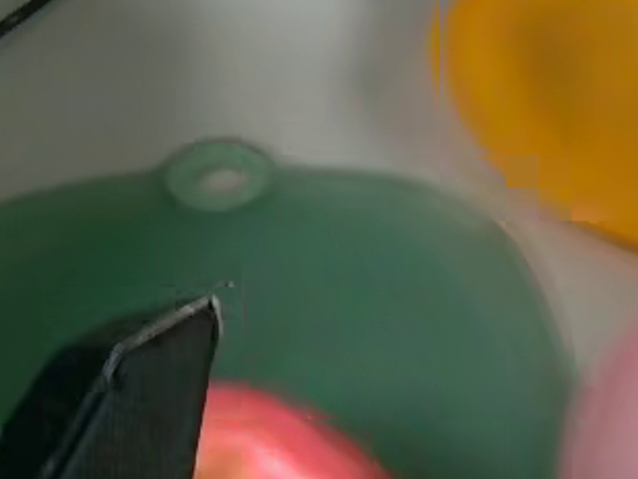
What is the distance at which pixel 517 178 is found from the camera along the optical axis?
0.937 feet

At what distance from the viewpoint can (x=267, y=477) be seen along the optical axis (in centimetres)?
15.5

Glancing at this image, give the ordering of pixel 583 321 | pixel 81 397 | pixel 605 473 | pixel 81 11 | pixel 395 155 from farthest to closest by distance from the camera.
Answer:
1. pixel 81 11
2. pixel 395 155
3. pixel 583 321
4. pixel 605 473
5. pixel 81 397

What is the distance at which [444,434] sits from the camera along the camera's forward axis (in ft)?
0.747

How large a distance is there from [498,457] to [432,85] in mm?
161

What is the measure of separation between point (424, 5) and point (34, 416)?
32.1 cm

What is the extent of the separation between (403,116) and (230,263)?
9.3 centimetres

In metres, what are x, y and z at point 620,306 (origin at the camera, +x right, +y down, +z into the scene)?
(0.098, 0.022, 0.254)

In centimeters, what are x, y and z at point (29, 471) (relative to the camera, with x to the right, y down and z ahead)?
(-2.1, 1.7, 6.4)

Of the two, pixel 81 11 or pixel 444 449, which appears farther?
pixel 81 11

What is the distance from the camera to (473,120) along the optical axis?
304 millimetres

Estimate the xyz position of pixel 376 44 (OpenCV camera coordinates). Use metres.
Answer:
(0.025, -0.082, 0.343)

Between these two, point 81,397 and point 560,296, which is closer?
point 81,397

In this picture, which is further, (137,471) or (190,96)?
(190,96)

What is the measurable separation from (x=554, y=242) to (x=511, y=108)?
0.065 m

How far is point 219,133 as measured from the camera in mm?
312

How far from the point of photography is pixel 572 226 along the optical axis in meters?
0.277

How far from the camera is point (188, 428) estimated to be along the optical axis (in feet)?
0.301

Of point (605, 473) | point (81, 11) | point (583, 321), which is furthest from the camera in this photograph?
point (81, 11)

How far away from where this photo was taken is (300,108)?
1.048 feet

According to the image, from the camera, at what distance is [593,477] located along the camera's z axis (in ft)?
0.686

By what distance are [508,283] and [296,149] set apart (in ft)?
0.312

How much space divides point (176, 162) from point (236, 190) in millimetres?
26
